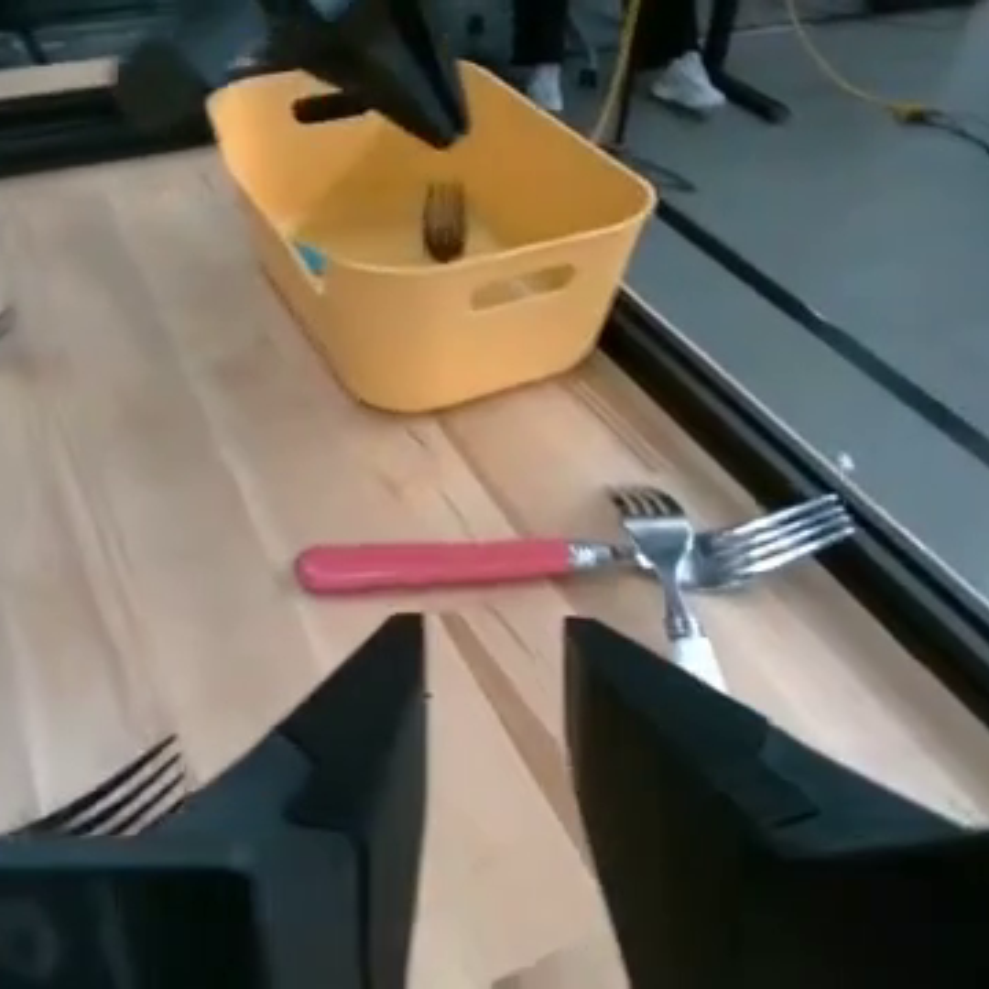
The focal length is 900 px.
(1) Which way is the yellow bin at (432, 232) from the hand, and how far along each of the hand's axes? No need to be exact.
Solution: 5 mm to the left, 18 mm up and 410 mm forward
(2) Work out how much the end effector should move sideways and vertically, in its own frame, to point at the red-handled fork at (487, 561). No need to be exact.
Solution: 12 mm to the right and 77 mm down
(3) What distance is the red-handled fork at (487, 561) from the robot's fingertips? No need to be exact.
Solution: 206 mm
